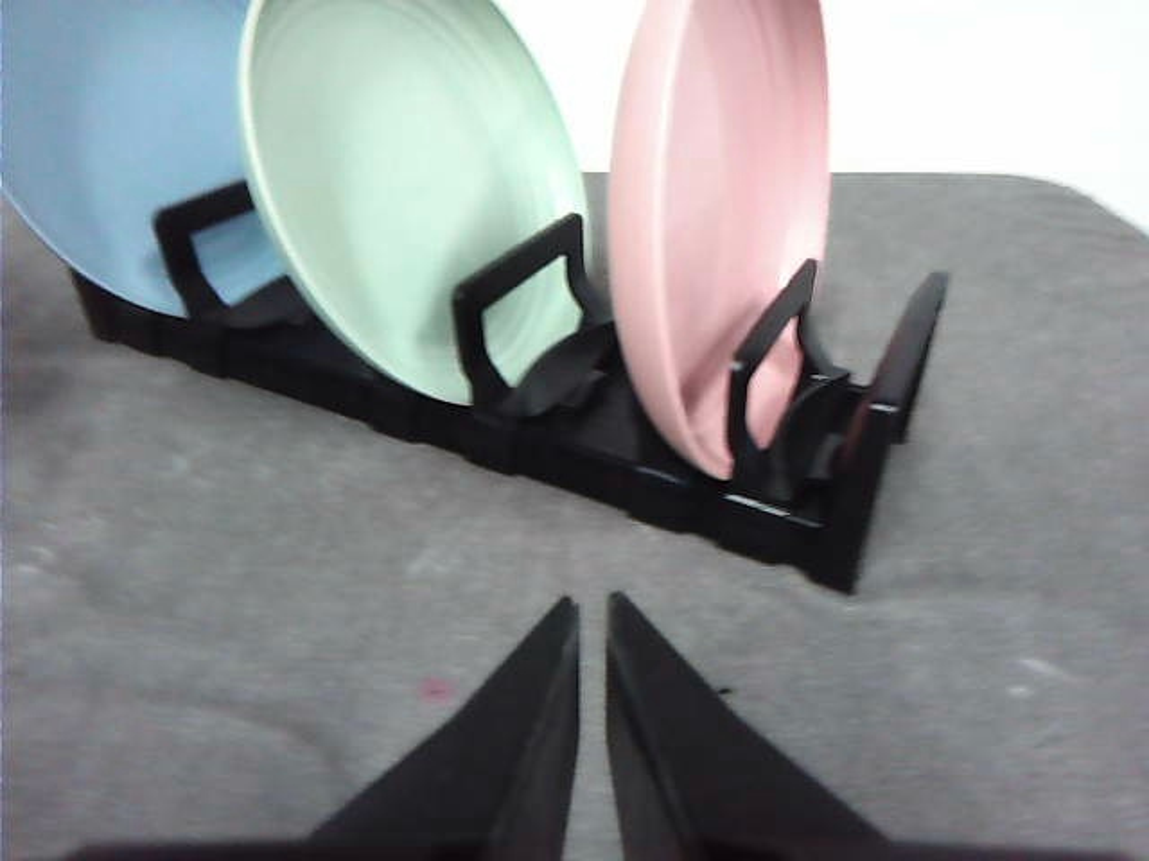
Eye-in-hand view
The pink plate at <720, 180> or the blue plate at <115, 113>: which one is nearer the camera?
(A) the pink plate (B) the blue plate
A
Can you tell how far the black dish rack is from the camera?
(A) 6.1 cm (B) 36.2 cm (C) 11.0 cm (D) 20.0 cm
B
